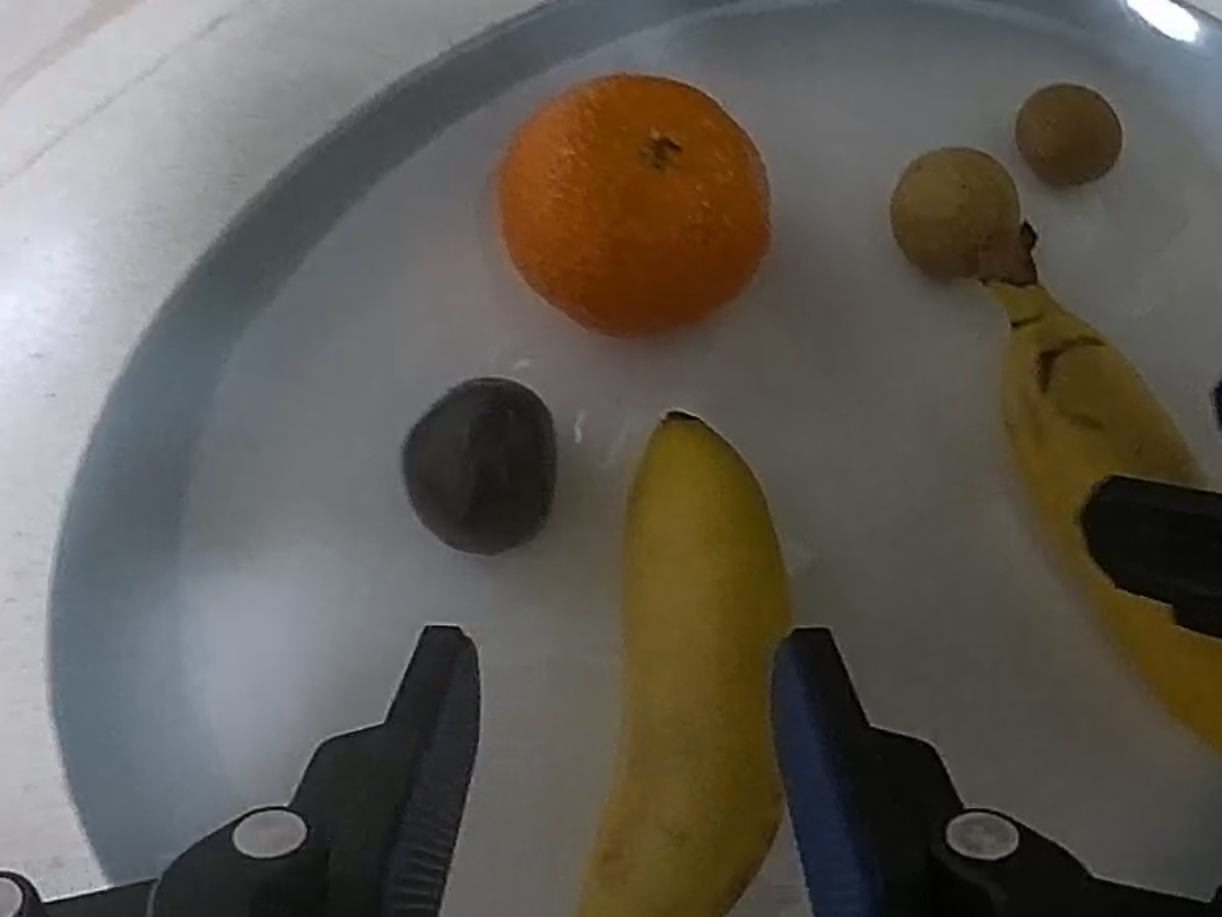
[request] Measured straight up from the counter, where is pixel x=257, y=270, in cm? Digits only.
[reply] 2.2
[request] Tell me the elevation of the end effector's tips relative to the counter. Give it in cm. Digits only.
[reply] 3.7
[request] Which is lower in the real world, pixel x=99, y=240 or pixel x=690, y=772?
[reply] pixel x=99, y=240
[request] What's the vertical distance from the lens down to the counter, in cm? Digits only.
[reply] 17.2
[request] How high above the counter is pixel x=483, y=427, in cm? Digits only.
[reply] 2.7
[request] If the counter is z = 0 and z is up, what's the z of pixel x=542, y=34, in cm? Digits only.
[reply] 2.4
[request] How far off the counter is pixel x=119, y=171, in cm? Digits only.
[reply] 0.0
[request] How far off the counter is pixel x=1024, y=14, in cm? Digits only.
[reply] 1.8
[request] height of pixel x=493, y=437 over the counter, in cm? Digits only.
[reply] 2.6
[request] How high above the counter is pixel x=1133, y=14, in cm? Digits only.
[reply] 2.3
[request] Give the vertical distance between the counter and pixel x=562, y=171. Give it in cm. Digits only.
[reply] 4.1
